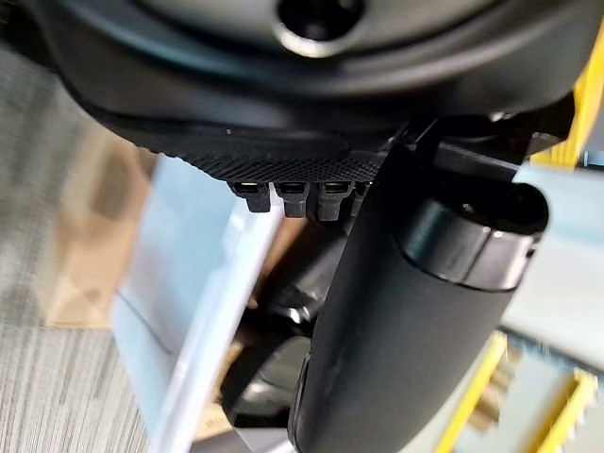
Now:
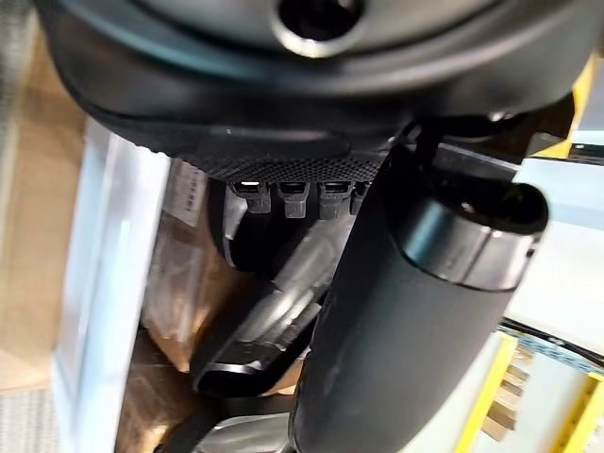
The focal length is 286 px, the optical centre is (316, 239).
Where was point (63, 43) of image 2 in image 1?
on the gripper
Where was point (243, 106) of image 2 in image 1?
on the gripper
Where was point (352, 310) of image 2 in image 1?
on the gripper
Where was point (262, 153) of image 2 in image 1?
on the gripper
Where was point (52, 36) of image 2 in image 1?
on the gripper
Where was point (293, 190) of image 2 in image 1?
on the gripper
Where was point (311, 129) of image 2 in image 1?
on the gripper
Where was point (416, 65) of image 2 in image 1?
on the gripper
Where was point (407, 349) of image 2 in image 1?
on the gripper
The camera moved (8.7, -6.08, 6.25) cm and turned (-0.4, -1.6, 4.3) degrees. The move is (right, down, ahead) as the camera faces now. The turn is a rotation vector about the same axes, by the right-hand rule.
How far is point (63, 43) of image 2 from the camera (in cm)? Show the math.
Match in image 1: it moves with the camera, so can't triangulate
Depth ~ 4.6 cm
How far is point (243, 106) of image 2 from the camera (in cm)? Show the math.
Match in image 1: it moves with the camera, so can't triangulate
Depth ~ 5.1 cm
